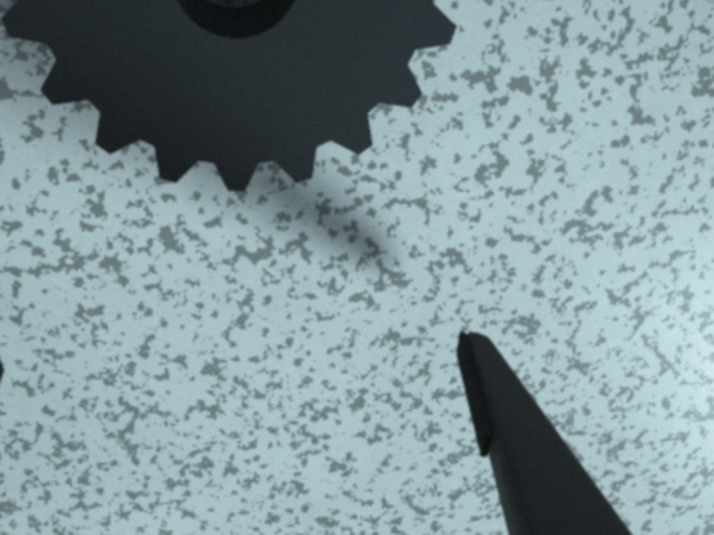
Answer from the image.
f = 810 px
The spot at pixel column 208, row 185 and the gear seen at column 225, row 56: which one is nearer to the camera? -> gear seen at column 225, row 56
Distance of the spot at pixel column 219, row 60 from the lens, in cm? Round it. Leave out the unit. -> 9
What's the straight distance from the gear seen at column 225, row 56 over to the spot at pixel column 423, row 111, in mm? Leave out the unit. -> 35
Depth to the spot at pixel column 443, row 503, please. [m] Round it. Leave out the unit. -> 0.16
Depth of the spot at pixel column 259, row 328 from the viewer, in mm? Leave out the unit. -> 130
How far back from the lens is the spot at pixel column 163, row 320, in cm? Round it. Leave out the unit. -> 13
